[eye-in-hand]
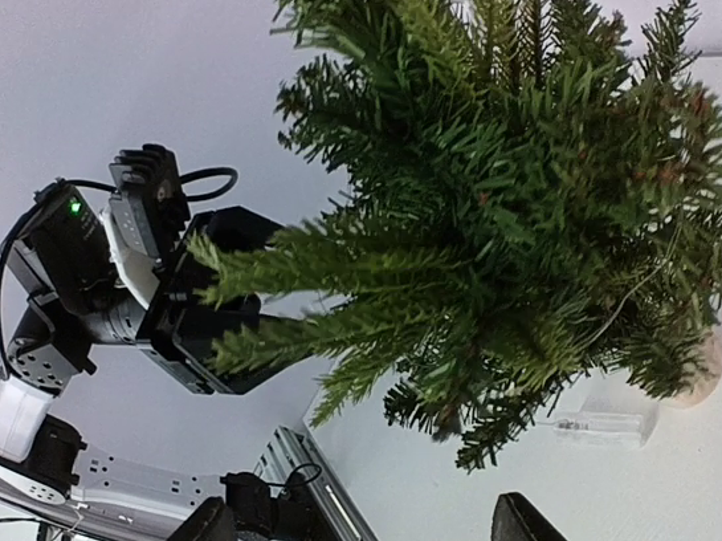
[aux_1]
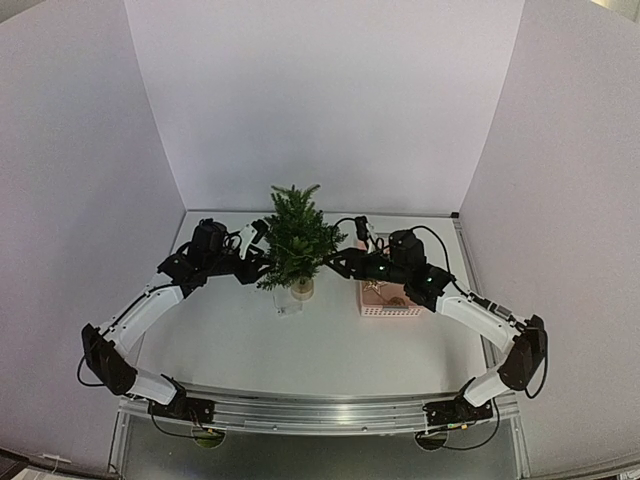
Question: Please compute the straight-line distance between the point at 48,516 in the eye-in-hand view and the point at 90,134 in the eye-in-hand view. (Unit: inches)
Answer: approximately 24.6 in

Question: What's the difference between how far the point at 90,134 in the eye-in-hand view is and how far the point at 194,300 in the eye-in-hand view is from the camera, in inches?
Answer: approximately 11.9 in

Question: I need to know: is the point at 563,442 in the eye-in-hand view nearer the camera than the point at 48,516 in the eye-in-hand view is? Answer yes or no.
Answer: yes

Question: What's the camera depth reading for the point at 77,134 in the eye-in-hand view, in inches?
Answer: approximately 20.7 in

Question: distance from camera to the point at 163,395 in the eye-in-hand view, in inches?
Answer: approximately 26.3 in

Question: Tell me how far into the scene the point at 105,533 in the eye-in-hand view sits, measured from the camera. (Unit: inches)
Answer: approximately 24.6 in

